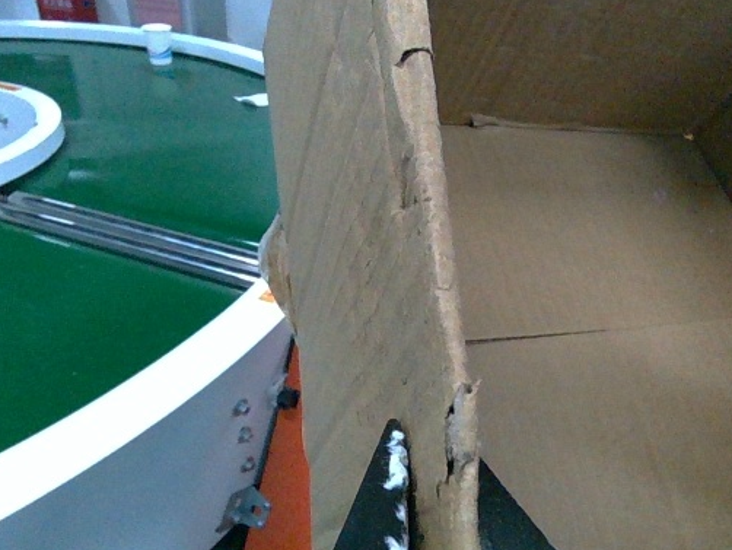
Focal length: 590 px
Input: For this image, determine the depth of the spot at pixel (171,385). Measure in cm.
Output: approx. 53 centimeters
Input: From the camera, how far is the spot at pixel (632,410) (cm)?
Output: approx. 29 centimeters
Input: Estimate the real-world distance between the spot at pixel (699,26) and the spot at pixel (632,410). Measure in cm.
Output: approx. 21 centimeters
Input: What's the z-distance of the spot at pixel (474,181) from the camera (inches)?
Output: approx. 13 inches
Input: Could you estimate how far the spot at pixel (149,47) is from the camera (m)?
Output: approx. 1.43 meters
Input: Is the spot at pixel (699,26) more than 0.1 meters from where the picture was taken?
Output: yes
